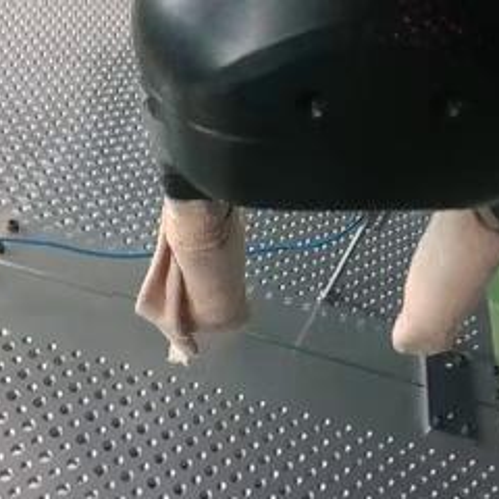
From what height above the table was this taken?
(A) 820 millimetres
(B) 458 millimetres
(B)
